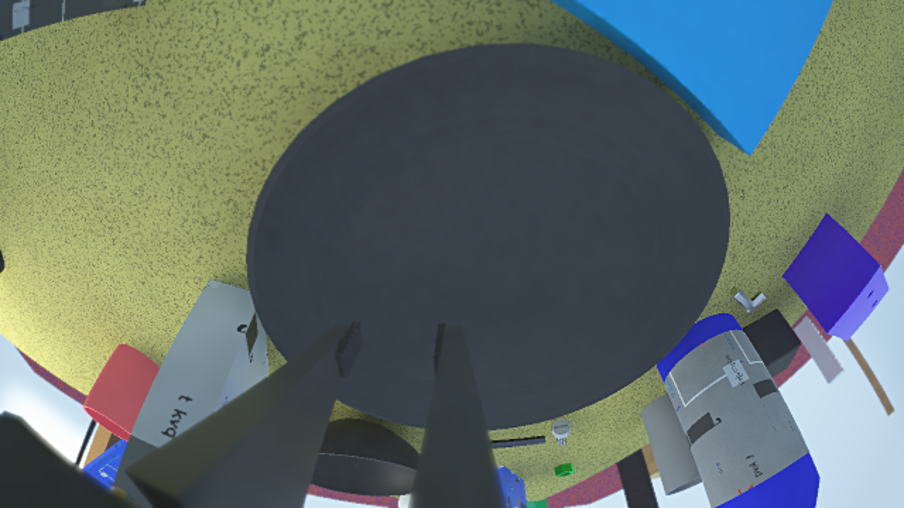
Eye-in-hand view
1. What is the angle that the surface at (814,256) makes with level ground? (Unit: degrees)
90
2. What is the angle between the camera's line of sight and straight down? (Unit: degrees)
38
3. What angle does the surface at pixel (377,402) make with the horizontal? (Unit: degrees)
28
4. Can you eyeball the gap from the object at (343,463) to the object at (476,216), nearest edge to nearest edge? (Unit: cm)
1.8
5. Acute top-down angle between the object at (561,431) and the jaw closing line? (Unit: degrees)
77
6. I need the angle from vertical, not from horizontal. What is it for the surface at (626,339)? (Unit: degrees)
65
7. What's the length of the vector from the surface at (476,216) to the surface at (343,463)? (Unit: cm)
24.9
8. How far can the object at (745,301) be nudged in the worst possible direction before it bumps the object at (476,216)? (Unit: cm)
4.1
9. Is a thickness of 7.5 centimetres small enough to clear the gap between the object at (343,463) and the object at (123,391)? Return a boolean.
True
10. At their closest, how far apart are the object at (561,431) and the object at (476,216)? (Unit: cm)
4.1
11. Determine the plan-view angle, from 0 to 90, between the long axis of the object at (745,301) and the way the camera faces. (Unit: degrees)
58
